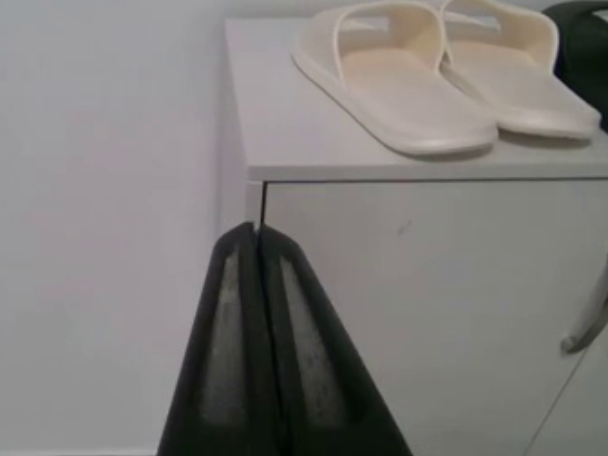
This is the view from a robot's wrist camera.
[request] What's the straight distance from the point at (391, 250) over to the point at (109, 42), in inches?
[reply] around 14.0 inches
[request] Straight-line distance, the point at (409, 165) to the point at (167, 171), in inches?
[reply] around 14.0 inches
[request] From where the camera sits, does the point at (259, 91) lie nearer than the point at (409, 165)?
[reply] no
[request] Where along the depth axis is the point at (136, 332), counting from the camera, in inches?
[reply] around 29.9 inches
